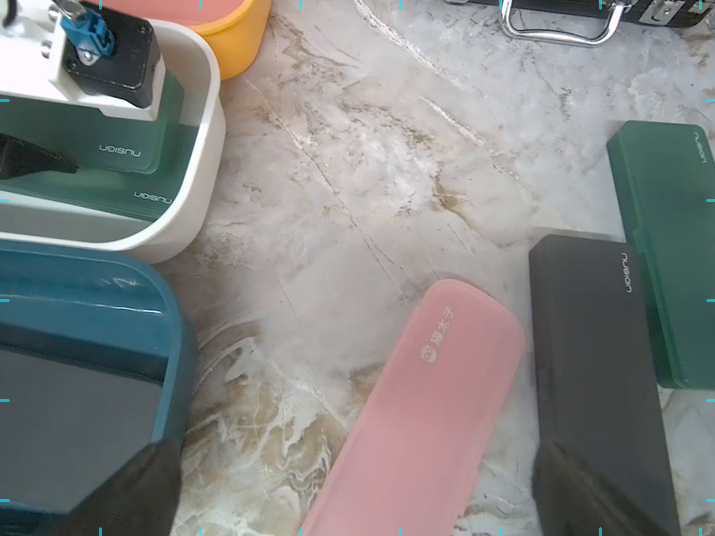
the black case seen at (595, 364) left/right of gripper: right
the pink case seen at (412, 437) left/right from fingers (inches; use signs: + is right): 1.3
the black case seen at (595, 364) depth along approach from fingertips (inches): 5.3
